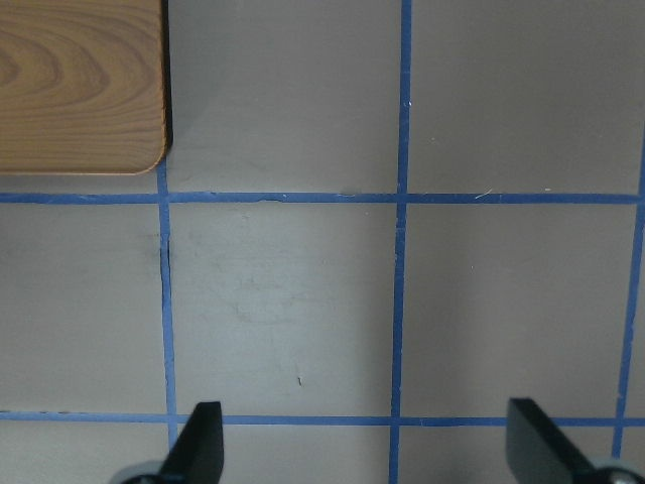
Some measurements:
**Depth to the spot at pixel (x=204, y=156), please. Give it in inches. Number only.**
18.4

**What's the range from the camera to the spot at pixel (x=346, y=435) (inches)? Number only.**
19.9

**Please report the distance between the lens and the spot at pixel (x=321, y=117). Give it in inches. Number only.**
18.1

